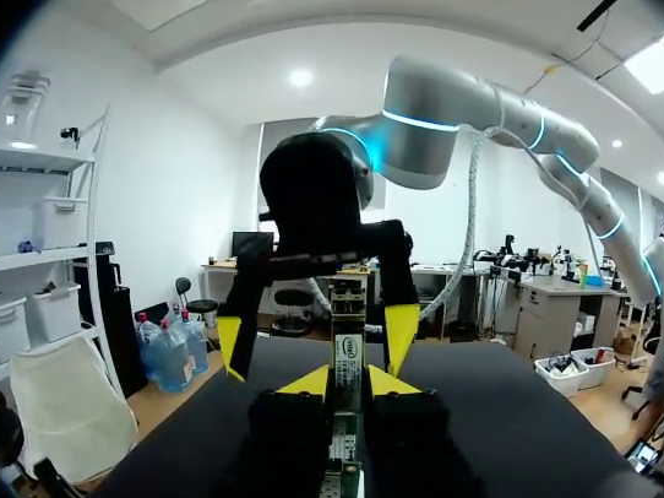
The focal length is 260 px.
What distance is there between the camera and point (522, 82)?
1.465 m

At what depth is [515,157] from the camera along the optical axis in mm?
2474

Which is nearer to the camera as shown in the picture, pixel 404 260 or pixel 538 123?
pixel 404 260

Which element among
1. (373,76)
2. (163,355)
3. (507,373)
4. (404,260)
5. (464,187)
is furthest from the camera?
(464,187)

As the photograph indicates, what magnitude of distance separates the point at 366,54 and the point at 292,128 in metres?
1.677

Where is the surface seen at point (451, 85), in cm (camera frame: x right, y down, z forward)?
(12.3, -18.0, 21.5)

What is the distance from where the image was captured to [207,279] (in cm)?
269.7

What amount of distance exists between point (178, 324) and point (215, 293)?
1338 millimetres

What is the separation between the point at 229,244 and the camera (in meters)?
3.209

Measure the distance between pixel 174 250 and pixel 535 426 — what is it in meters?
2.742

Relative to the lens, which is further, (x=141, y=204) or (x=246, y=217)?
(x=246, y=217)

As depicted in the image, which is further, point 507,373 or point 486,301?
point 486,301

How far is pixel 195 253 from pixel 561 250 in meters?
4.265

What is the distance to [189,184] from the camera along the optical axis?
2.366 meters

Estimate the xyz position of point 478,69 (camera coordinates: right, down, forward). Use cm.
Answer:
(118.8, -156.5, 152.5)

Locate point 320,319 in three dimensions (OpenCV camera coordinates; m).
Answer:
(-0.140, 0.816, 2.922)

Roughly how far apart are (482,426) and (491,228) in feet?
9.504

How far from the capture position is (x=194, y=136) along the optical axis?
2317 mm

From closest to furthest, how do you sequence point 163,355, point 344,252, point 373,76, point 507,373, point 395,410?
point 395,410
point 344,252
point 507,373
point 163,355
point 373,76

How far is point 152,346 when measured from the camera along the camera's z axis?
4.450 ft

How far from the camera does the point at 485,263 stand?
231.1 cm

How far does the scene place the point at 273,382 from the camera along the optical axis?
1.422 feet

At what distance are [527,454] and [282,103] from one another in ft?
10.670
